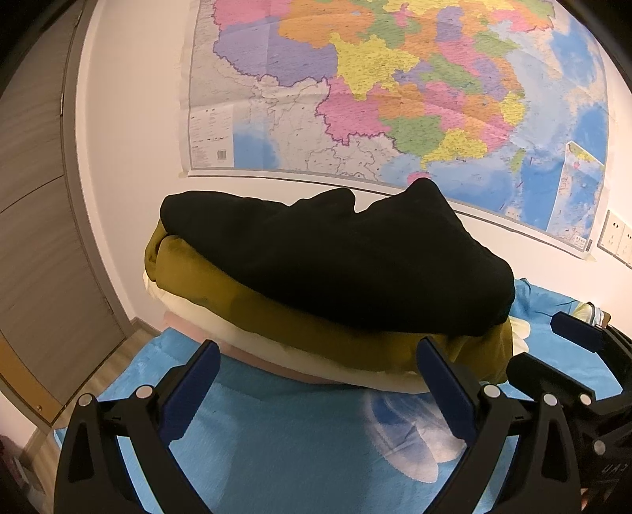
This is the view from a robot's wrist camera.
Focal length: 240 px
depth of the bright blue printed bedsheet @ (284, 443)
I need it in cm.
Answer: about 19.7 centimetres
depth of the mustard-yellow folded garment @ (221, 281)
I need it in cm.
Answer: about 23.1 centimetres
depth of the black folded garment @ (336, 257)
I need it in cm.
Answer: about 19.9 centimetres
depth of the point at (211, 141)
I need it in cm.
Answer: about 46.2 centimetres
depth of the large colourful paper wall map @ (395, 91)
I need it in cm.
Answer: about 30.8 centimetres
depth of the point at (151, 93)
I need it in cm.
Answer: about 42.8 centimetres
